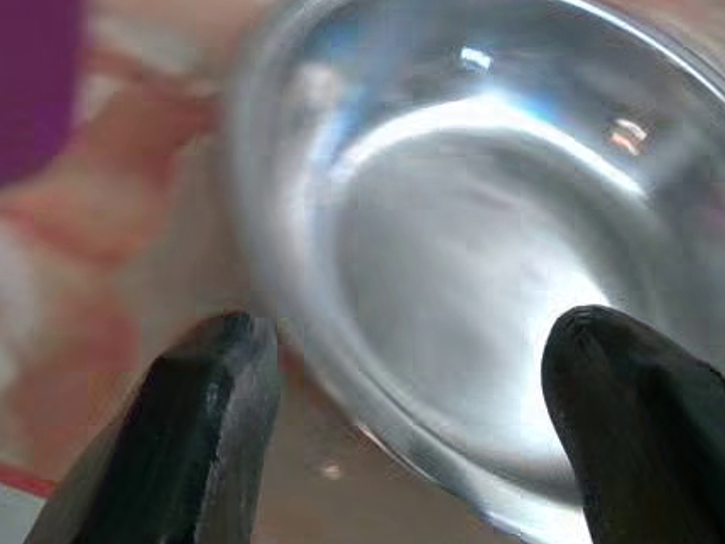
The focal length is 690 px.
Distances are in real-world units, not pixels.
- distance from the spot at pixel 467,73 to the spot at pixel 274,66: 6.7 centimetres
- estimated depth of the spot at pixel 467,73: 22.0 centimetres
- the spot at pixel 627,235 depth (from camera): 22.0 centimetres
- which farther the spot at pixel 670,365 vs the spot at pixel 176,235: the spot at pixel 176,235
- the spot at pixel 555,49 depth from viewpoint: 21.8 centimetres
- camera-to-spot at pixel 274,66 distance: 18.6 centimetres
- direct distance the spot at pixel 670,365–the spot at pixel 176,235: 13.9 centimetres
